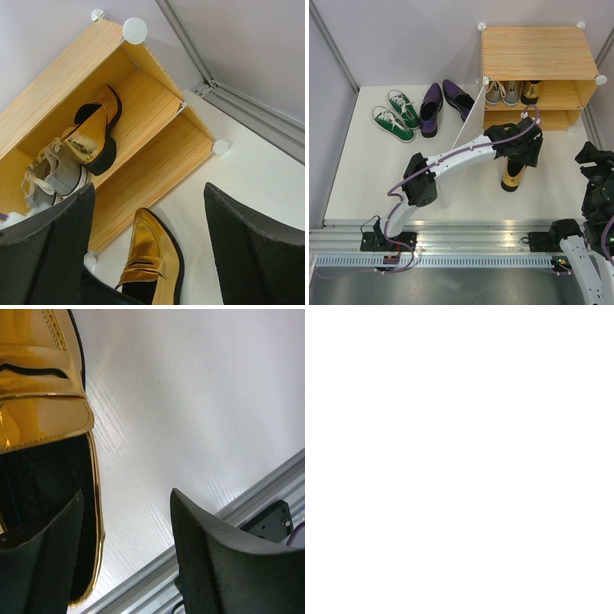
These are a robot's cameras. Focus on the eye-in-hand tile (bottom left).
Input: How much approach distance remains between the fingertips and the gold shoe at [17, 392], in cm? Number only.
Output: 2.6
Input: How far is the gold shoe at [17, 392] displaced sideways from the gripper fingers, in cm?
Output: left 5.4
